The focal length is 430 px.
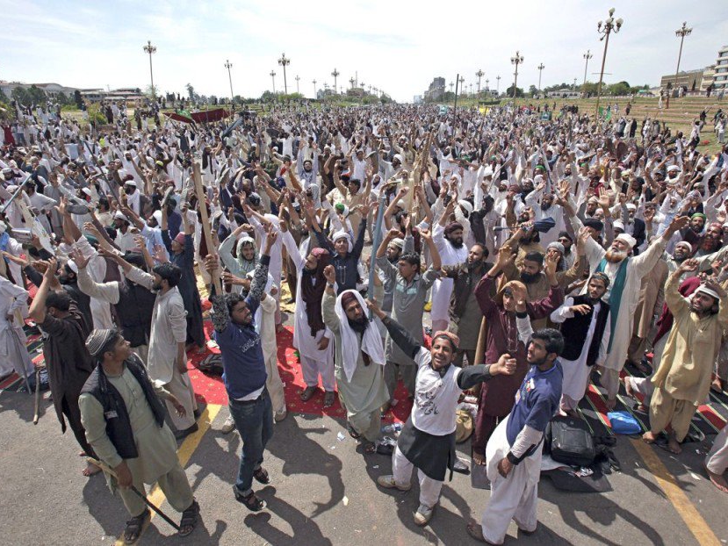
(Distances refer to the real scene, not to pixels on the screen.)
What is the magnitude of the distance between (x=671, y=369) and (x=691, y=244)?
3.10 meters

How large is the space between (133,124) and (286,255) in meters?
32.3

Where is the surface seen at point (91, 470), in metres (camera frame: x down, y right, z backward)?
(1.81, -2.48, -3.98)

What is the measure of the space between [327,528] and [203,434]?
1798 millimetres

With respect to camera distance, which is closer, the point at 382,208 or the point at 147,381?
the point at 147,381

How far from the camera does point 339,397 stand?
4847 mm

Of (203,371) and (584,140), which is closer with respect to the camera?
(203,371)

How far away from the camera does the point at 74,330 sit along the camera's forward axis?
374 centimetres

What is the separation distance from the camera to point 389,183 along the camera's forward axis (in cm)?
766

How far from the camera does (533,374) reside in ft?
9.85

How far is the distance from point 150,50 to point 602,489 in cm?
5949

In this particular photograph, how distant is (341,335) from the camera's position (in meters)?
4.06

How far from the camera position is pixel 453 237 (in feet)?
16.9

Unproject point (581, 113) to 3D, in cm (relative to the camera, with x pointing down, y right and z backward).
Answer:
(-1458, 1994, -3849)

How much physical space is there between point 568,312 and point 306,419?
2.96 m

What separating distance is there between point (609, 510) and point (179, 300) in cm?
421

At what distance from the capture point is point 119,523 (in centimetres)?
352

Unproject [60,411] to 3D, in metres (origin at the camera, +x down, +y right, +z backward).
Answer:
(1.17, -2.56, -3.69)

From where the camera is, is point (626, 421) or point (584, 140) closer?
point (626, 421)

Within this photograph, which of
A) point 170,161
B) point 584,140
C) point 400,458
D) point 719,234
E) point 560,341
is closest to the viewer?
point 560,341

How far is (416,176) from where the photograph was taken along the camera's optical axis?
8.76 metres

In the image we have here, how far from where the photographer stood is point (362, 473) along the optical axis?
398 cm

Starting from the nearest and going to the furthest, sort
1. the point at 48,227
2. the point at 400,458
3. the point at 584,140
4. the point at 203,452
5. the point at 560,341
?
the point at 560,341, the point at 400,458, the point at 203,452, the point at 48,227, the point at 584,140
